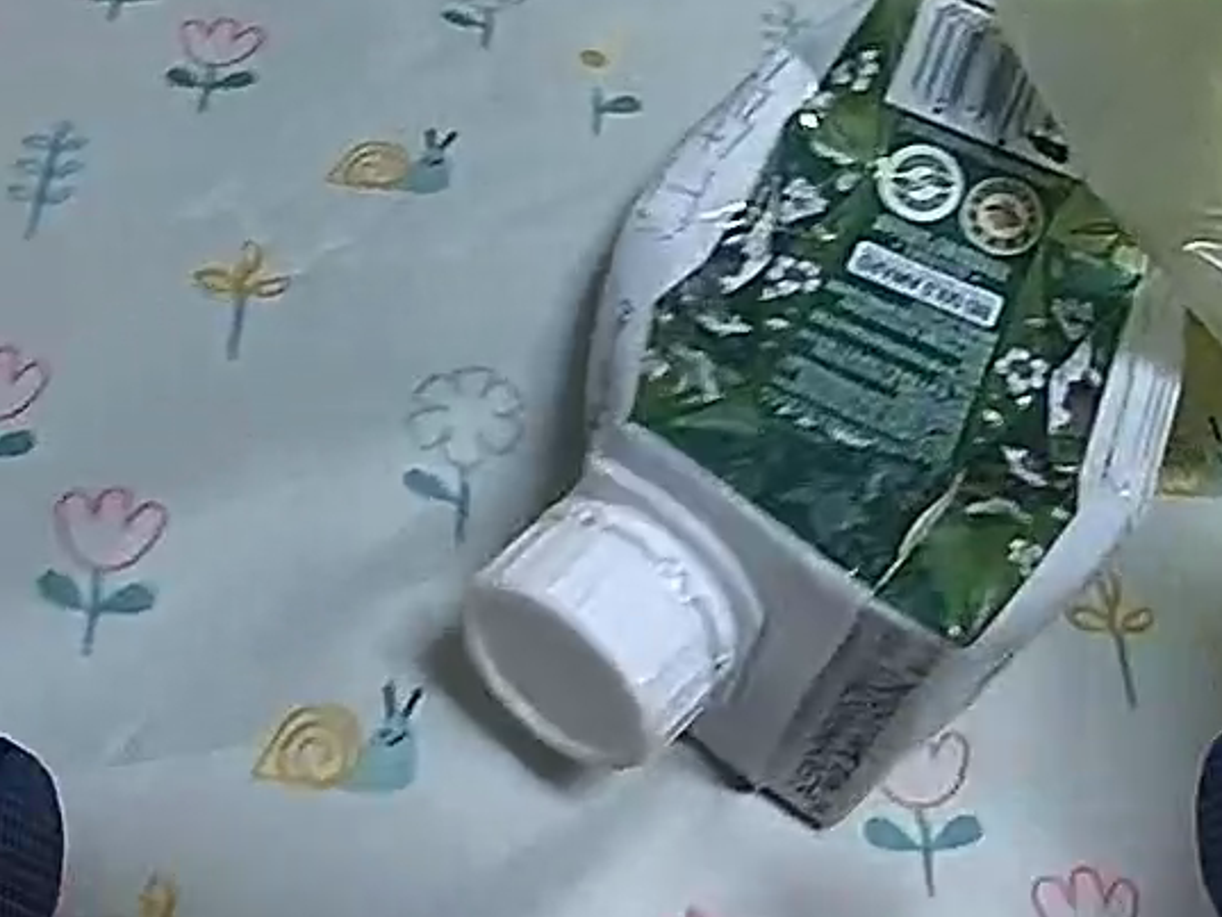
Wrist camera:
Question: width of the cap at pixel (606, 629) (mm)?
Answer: ~26 millimeters

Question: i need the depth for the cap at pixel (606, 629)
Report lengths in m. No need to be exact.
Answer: ~0.14 meters

